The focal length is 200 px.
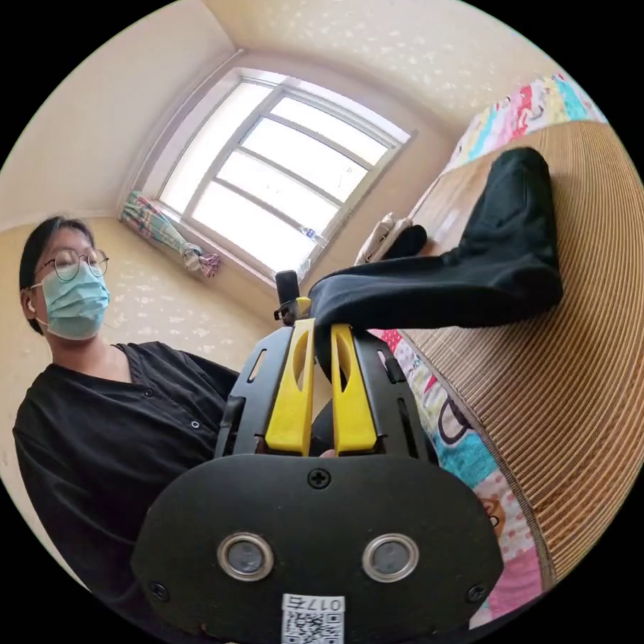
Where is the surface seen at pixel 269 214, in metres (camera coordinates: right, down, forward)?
(-0.482, -0.995, 1.656)

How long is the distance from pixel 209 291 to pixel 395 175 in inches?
74.02

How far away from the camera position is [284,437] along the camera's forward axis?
6.0 cm

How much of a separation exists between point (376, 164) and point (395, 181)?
371 mm

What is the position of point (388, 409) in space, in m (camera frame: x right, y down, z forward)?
(0.025, 0.032, 0.068)

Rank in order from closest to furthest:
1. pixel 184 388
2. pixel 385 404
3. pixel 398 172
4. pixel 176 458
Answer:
1. pixel 385 404
2. pixel 176 458
3. pixel 184 388
4. pixel 398 172

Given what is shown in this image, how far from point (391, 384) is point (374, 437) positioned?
0.081 ft

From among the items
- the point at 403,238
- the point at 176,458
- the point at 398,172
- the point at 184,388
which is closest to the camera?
the point at 176,458

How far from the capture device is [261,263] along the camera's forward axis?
1.764m

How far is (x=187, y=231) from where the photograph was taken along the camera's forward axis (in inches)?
60.73

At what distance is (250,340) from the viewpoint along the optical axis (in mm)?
1447

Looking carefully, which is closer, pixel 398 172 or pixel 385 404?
pixel 385 404

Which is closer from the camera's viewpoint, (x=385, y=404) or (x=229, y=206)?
(x=385, y=404)

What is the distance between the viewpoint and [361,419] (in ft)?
0.216

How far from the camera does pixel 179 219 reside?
1.636m

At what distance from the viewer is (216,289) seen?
169.6 centimetres

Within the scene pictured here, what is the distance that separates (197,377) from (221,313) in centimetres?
125.8

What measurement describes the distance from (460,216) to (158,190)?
2.957m

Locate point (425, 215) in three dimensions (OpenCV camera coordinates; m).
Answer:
(0.486, -0.494, 0.782)

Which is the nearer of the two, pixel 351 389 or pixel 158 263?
pixel 351 389

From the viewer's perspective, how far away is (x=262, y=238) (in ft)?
5.670

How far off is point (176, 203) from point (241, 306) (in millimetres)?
1539

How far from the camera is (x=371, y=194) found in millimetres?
1386
